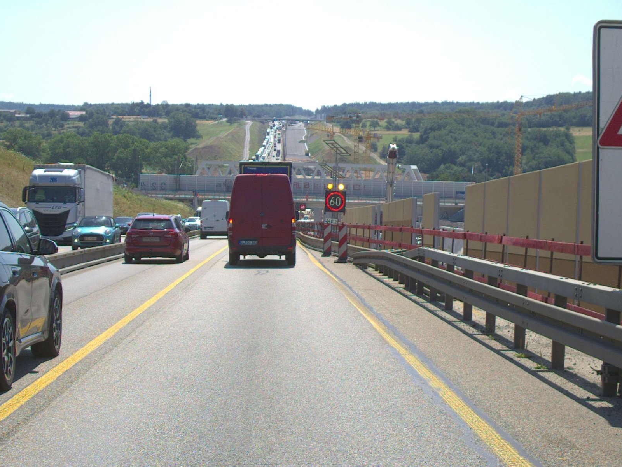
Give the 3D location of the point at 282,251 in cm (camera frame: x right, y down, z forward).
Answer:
(-82, 50, 3737)

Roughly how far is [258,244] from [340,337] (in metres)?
20.9

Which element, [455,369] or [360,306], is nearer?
[455,369]

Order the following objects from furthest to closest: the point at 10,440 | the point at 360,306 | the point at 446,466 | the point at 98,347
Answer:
the point at 360,306 → the point at 98,347 → the point at 10,440 → the point at 446,466

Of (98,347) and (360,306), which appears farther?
(360,306)

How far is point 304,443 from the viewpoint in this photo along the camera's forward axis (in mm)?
8773

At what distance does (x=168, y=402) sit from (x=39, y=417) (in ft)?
4.25

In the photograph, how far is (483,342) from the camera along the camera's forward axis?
52.8 ft

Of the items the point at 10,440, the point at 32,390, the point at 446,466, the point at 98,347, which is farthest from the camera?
the point at 98,347

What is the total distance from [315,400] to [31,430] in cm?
258

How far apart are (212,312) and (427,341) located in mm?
5118

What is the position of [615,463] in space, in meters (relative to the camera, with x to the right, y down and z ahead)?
(1.89, 1.41, 8.30)

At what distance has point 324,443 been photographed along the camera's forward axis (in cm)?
882

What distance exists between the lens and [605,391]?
11702 millimetres

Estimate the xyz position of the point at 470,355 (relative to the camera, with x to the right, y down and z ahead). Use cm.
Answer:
(173, 131, 1448)

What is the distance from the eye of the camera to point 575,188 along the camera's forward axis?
116 feet

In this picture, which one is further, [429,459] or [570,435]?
[570,435]

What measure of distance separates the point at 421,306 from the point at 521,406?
36.3ft

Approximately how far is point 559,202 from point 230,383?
27.3 meters

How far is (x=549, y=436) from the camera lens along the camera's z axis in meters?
9.19

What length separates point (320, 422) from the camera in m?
9.68

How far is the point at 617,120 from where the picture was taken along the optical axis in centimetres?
1110

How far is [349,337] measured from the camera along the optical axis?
54.0 ft
